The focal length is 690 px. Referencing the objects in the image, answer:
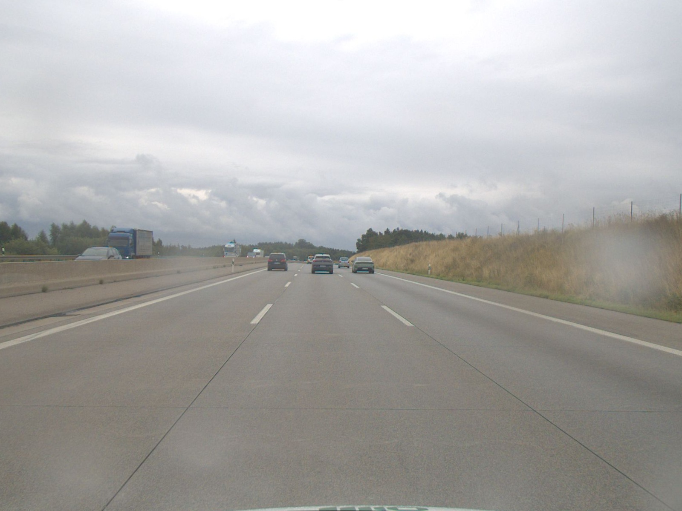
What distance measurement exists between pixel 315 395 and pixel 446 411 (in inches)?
57.3

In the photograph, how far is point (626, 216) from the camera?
38.2 m

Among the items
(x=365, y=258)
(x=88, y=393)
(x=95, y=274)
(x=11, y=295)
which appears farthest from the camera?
(x=365, y=258)

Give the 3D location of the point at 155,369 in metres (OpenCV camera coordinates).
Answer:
(-2.46, 1.44, 9.10)

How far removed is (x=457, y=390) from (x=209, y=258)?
1968 inches

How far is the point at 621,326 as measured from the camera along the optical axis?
1554cm

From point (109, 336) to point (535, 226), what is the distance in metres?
45.8

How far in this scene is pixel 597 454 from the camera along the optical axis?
212 inches

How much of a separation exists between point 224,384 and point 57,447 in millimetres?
2850

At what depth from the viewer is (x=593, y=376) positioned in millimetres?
9036

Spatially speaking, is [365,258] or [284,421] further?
[365,258]

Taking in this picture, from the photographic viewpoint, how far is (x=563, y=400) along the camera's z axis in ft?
24.6

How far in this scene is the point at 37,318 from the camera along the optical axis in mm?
15759

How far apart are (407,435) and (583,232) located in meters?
38.8

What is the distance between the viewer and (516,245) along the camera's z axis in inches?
2052

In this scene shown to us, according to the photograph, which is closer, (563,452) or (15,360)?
(563,452)

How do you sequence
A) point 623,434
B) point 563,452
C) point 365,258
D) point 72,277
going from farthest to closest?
point 365,258 → point 72,277 → point 623,434 → point 563,452

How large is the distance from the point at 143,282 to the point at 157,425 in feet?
84.1

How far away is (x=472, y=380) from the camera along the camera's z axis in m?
8.59

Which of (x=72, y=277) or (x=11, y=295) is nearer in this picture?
(x=11, y=295)

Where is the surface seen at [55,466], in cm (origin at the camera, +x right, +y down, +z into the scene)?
(-206, 145, 495)

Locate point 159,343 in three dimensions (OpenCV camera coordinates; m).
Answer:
(-3.09, 1.42, 11.70)

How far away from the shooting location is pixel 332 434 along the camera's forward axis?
5.94 metres
